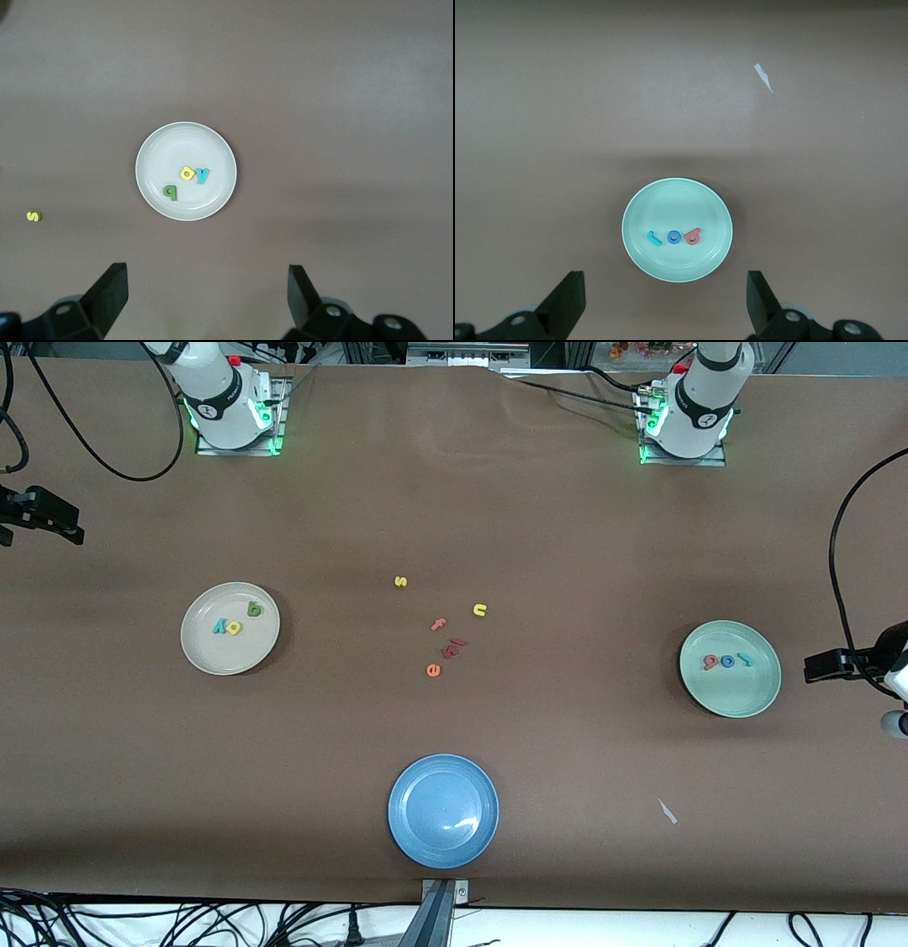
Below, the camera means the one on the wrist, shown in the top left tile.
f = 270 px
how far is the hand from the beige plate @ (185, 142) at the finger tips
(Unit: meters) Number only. 0.405
